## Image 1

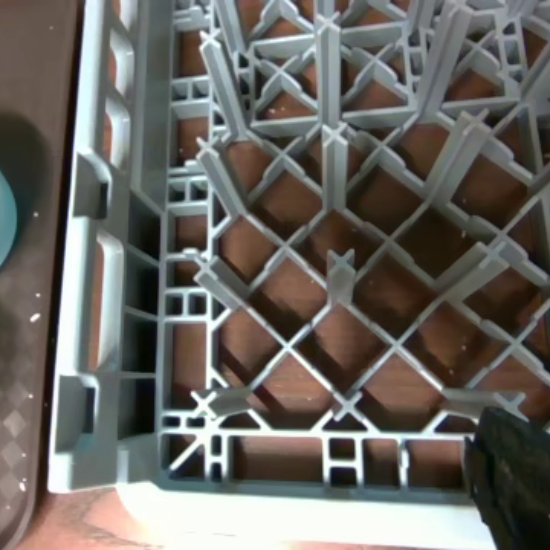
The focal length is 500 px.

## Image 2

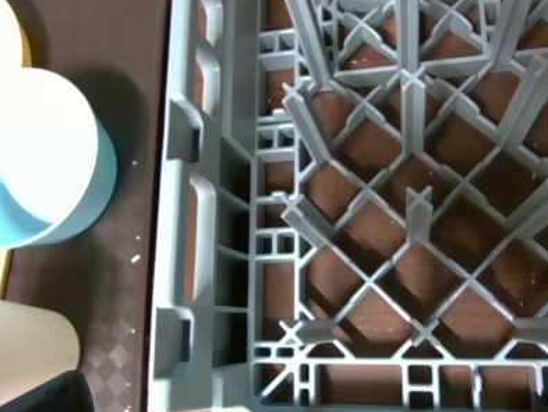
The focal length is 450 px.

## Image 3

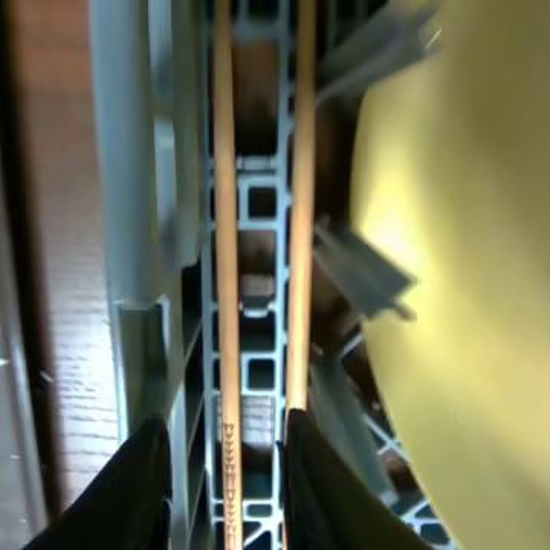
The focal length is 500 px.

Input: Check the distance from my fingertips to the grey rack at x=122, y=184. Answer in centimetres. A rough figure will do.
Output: 5 centimetres
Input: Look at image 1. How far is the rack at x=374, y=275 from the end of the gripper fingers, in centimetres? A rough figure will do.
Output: 20 centimetres
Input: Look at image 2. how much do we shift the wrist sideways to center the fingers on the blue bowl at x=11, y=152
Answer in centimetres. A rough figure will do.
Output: left by 21 centimetres
